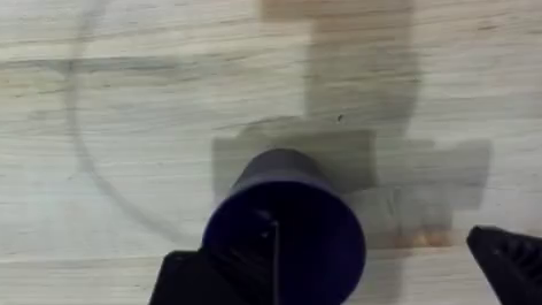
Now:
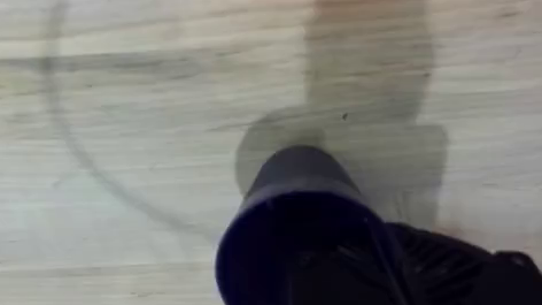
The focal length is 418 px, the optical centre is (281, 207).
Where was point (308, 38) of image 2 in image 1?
[307, 46]
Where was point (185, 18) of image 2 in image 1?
[196, 27]
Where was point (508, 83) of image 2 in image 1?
[488, 89]
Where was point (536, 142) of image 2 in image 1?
[516, 144]
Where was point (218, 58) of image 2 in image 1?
[225, 62]
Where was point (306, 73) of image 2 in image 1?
[305, 77]
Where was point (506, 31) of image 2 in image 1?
[486, 43]
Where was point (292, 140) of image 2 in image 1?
[291, 140]
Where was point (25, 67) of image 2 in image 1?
[49, 68]
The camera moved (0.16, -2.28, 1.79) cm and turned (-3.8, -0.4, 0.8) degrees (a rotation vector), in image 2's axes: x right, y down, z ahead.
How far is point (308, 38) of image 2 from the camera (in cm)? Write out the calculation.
Same point in image 1: (307, 46)
Lens distortion: small
With the camera's turn undone = (307, 46) rotated by (3.8, 0.4, -0.8) degrees = (308, 13)
Parallax in y = 13 - 38 = -25 px
Pixels from centre = 13 - 207 = -194 px
Depth = (focal length · move down - pixels from centre · move ahead) / parallax = (418 · (-2.28) - (-194) · 1.79) / (-25) = (-953.04 - (-347.26)) / (-25) = -605.78 / (-25) = 24.2 cm
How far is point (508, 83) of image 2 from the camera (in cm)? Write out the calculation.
Same point in image 1: (488, 89)
Lens distortion: small
With the camera's turn undone = (488, 89) rotated by (3.8, 0.4, -0.8) degrees = (494, 55)
Parallax in y = 55 - 83 = -28 px
Pixels from centre = 55 - 207 = -152 px
Depth = (focal length · move down - pixels from centre · move ahead) / parallax = (418 · (-2.28) - (-152) · 1.79) / (-28) = (-953.04 - (-272.08)) / (-28) = -680.96 / (-28) = 24.3 cm
